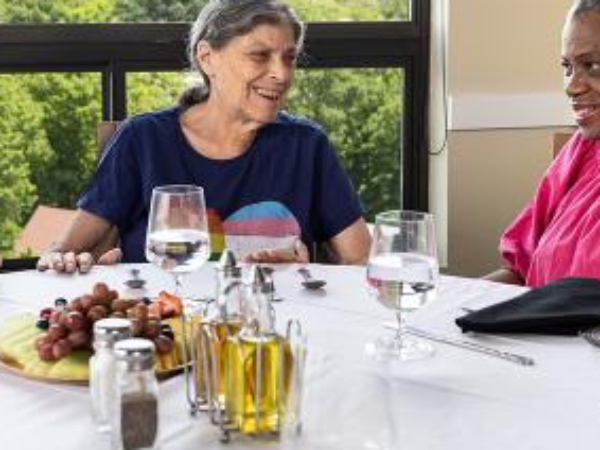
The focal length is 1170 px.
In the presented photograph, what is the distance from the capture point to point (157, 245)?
1.62m

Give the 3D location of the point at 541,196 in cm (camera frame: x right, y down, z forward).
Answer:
(48, -6, 234)

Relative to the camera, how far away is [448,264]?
11.3ft

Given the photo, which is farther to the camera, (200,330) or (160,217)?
(160,217)

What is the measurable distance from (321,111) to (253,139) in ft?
3.50

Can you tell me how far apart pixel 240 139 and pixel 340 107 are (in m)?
1.11

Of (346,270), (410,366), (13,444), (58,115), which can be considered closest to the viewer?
(13,444)

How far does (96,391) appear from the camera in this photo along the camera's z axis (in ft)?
4.17

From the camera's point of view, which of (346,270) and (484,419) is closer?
(484,419)

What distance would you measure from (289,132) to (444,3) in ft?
3.69

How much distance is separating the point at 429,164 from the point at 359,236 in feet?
3.83

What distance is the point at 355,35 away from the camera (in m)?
3.49

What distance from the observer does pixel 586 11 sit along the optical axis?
6.69 feet

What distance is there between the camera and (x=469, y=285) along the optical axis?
197 cm

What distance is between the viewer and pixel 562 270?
215 cm

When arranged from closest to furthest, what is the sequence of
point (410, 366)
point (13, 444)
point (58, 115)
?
point (13, 444) → point (410, 366) → point (58, 115)

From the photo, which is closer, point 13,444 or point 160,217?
point 13,444

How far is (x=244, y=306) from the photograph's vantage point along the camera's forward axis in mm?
1334

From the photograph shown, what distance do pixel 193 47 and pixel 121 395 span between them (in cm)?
145

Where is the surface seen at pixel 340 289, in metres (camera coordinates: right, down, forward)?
(0.06, 0.10, 1.92)

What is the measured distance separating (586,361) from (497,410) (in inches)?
8.9

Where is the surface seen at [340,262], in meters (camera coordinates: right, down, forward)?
(0.09, 0.08, 2.53)

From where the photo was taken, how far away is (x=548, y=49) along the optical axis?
345 cm
